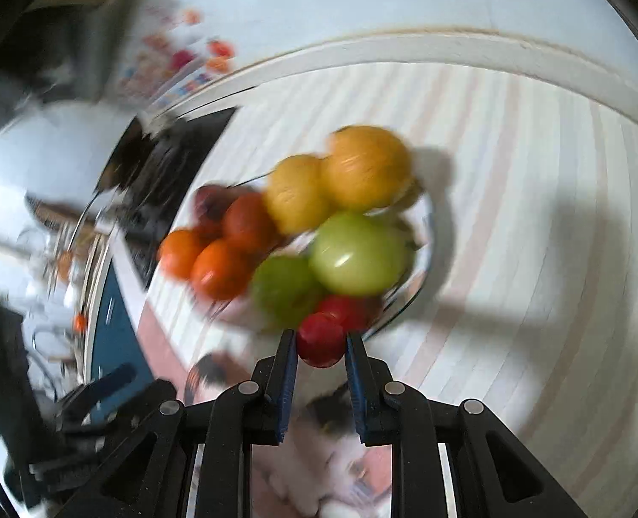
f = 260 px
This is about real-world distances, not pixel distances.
Query: What distance is there between point (254, 142) and point (331, 304)?
Result: Approximately 12.7 inches.
Query: the depth at point (246, 279)?
Result: Approximately 9.9 inches.
Query: How far is the bowl @ (424, 258) from me, looking through this camera?
Result: Approximately 6.8 inches.
Query: Where in the image do you see a small red fruit, and how far from the camera (in inches)?
Result: (320, 340), 4.3 inches
